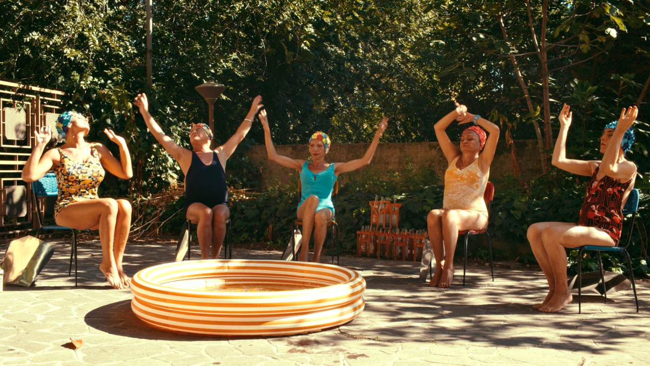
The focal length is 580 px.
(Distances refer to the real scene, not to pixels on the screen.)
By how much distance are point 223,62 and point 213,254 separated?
8.28 m

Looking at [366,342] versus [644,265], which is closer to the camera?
[366,342]

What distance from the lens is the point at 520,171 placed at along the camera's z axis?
9.52 metres

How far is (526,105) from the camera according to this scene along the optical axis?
41.0 ft

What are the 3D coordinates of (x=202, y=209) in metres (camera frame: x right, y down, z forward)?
(-1.17, 0.26, 5.55)

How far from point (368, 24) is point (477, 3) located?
980 cm

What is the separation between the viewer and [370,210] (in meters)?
7.99

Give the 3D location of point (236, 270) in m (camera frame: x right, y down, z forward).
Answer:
(-0.74, 0.73, 4.83)

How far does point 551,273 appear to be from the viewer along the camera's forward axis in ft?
15.0

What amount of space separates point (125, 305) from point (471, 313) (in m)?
2.60

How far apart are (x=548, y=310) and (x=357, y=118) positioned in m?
17.4

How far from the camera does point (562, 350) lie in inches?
130

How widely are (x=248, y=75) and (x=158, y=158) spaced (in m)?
6.27

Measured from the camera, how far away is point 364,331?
3.73m

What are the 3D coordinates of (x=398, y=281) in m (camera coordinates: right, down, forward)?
(0.72, 0.96, 5.65)

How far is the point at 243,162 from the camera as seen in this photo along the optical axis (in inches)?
507

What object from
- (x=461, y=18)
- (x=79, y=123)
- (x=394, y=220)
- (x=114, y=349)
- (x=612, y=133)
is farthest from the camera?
(x=461, y=18)

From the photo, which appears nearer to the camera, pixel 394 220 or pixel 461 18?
pixel 394 220

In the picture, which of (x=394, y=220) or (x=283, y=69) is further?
(x=283, y=69)

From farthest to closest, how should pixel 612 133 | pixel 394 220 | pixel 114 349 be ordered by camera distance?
1. pixel 394 220
2. pixel 612 133
3. pixel 114 349

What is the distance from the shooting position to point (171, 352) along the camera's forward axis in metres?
3.19

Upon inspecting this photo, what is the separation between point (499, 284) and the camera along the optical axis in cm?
554

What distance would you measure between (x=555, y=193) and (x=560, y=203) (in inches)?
10.1
